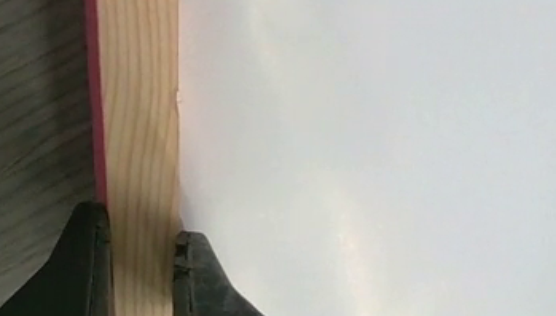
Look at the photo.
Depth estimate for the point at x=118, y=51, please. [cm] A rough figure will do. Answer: 13 centimetres
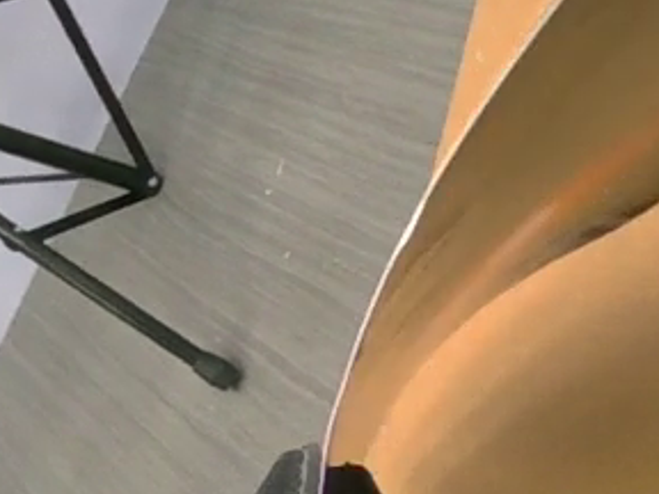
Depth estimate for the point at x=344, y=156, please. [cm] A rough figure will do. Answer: 62 centimetres
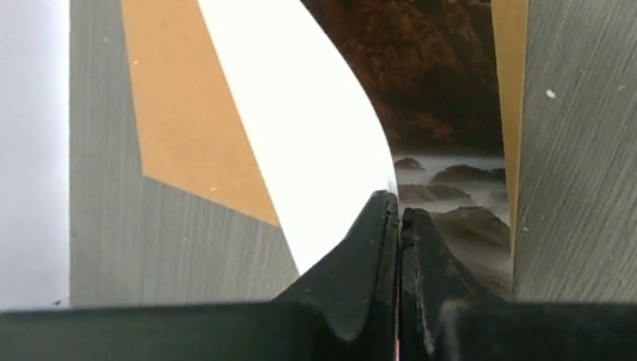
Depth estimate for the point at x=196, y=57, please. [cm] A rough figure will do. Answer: 51 centimetres
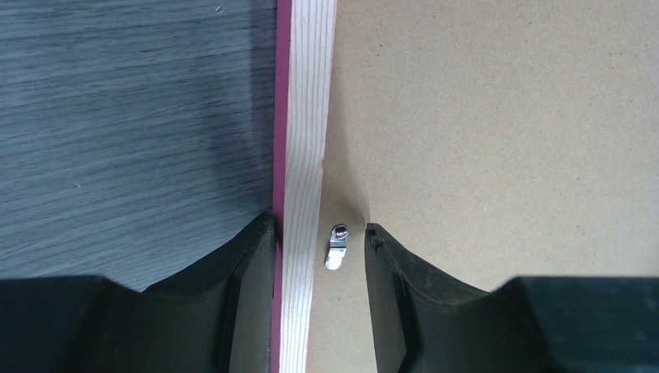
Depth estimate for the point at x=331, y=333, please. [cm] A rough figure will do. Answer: 19 centimetres
